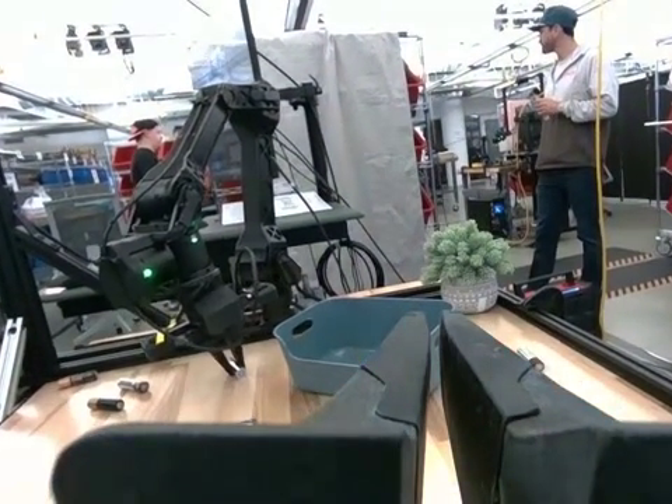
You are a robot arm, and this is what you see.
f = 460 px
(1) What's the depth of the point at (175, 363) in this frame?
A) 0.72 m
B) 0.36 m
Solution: A)
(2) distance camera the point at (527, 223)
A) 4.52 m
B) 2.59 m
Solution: A)
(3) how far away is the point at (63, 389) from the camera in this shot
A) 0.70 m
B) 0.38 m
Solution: A)
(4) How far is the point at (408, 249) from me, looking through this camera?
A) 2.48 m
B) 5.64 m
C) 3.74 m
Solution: A)
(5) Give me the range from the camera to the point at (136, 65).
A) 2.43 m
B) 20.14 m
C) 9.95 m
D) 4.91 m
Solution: D)
